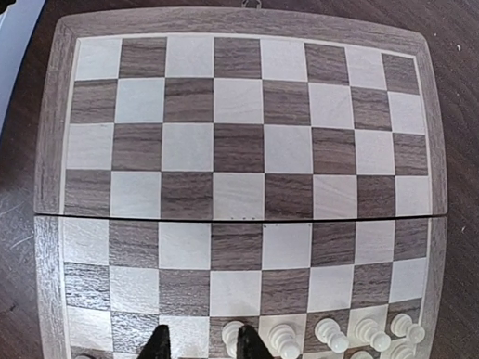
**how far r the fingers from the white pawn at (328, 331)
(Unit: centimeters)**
11.4 centimeters.

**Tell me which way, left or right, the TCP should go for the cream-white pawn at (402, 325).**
Right.

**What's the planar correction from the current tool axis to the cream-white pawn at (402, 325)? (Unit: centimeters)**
13.6 centimeters right, 7.5 centimeters down.

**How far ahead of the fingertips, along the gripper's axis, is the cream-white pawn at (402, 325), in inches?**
1.9 inches.

